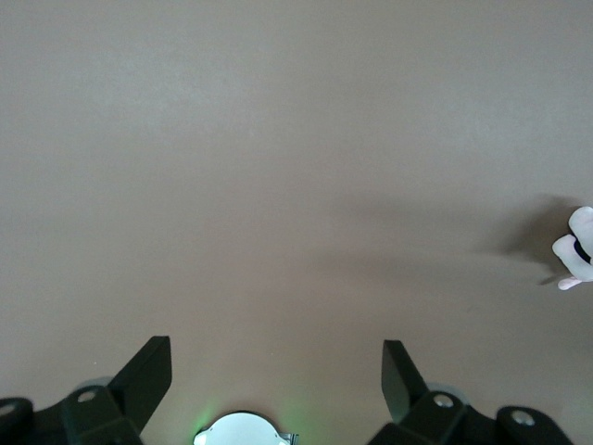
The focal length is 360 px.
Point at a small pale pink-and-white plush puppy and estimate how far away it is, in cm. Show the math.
Pixel: (573, 249)
Edge pixels: (572, 213), (572, 286)
Size in the image = 286 - 213 = 73 px
Actual size ≈ 12.0 cm
Depth = focal length × actual size / size in the image = 360 × 12.0 / 73 = 59.2 cm
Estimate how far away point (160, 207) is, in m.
0.587
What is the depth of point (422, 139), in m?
0.565
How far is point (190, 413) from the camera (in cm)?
67.4
